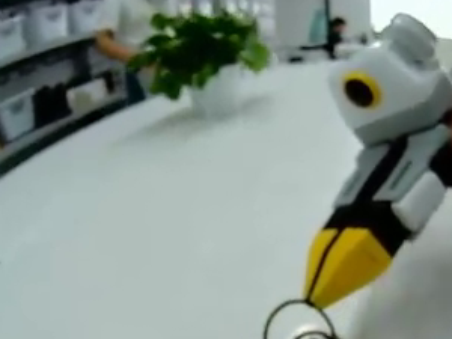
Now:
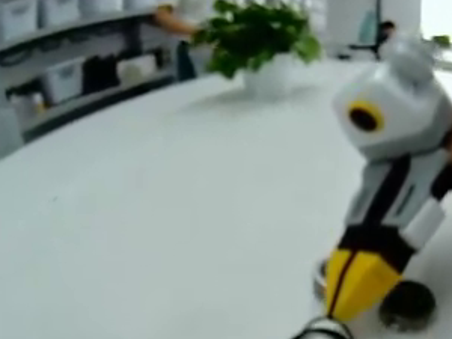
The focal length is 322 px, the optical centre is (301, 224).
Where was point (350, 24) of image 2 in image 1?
[299, 25]
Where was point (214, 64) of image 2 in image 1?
[157, 85]
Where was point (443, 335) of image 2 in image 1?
out of view
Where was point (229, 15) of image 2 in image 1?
[170, 31]
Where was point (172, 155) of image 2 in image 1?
[117, 198]
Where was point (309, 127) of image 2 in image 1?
[264, 145]
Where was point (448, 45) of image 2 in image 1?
hidden
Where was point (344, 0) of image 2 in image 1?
[291, 1]
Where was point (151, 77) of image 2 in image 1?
[102, 103]
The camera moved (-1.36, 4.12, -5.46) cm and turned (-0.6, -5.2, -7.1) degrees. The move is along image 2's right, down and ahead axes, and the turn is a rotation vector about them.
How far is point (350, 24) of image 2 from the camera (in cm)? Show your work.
In image 1: (299, 25)
Lens distortion: too large to triangulate
Estimated depth ≈ 420.3 cm
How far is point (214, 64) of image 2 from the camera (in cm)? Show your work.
In image 1: (157, 85)
Lens distortion: too large to triangulate
Estimated depth ≈ 78.2 cm
